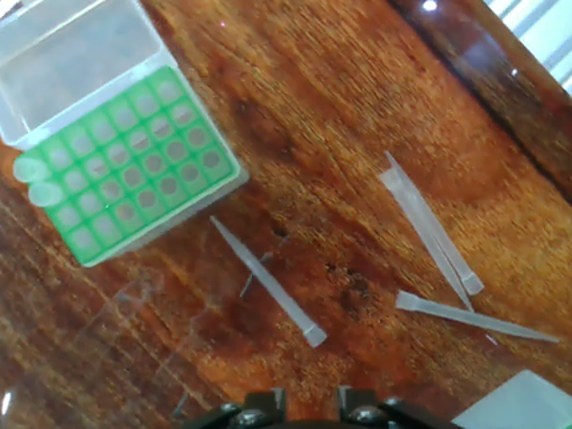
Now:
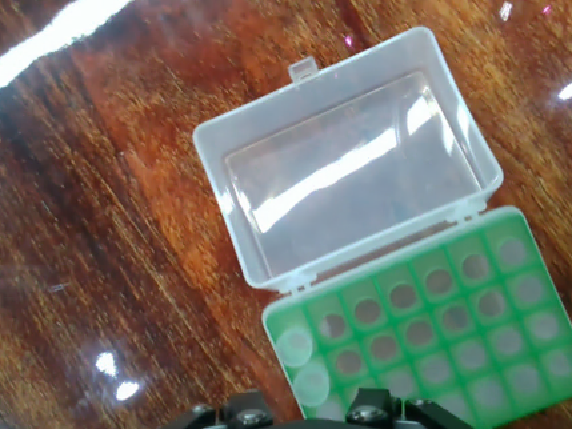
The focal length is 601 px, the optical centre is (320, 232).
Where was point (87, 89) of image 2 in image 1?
out of view
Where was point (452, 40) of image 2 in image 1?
out of view
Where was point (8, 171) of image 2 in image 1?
out of view
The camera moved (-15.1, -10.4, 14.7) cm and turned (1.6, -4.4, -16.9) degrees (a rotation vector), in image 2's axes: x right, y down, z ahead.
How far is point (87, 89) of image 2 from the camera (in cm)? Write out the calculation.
In image 1: out of view, so can't triangulate
Depth by eye ≈ 40.3 cm
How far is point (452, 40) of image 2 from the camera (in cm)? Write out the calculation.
In image 1: out of view, so can't triangulate
Depth by eye ≈ 38.9 cm
